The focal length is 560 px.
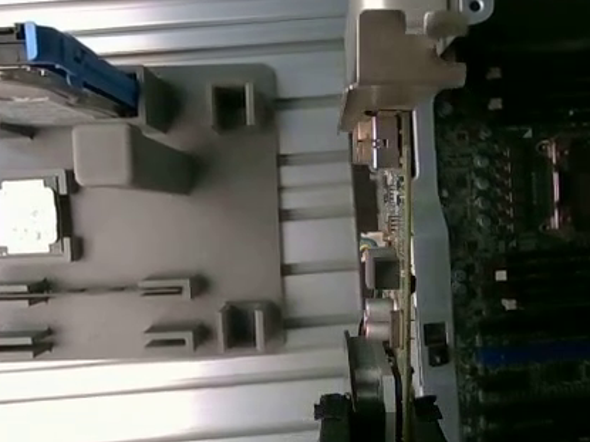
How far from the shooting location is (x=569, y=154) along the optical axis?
37.6 cm

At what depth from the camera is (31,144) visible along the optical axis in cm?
41.6

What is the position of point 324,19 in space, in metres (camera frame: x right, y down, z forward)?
(0.022, -0.145, 0.409)

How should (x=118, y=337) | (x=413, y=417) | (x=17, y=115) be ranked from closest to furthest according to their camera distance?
(x=413, y=417) → (x=17, y=115) → (x=118, y=337)

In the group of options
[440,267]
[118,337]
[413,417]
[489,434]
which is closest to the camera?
[413,417]

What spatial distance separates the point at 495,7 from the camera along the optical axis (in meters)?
0.24

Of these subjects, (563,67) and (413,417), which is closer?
(413,417)

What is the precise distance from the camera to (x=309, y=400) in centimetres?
41.3

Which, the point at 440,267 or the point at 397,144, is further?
the point at 440,267

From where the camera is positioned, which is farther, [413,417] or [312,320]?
[312,320]

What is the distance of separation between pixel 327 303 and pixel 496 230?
132mm

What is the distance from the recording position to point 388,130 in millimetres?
145

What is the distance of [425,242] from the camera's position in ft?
0.78

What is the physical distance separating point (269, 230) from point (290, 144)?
0.07m

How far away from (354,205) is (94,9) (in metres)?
0.23

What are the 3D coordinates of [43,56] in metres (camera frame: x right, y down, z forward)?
(-0.108, -0.071, 0.256)

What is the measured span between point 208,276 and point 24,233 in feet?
0.42

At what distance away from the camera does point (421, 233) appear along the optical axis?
9.41 inches

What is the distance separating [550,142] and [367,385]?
29.9cm

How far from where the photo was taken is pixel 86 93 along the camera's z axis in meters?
0.31

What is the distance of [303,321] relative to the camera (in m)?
0.41

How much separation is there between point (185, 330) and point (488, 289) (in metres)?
0.21

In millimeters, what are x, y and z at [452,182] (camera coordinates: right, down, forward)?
(110, -27, 384)
